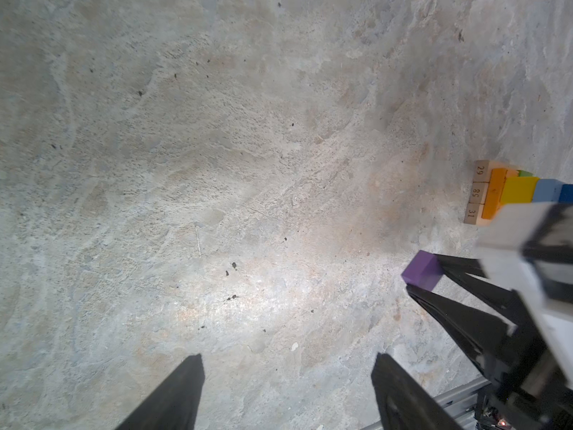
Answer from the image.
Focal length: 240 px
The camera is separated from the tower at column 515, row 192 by 10.7 inches.
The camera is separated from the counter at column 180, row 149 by 6.9 inches.
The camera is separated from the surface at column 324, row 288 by 9.4 inches.
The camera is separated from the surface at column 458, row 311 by 6.6 inches.
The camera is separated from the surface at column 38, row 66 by 5.7 inches.
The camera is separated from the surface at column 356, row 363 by 10.6 inches.
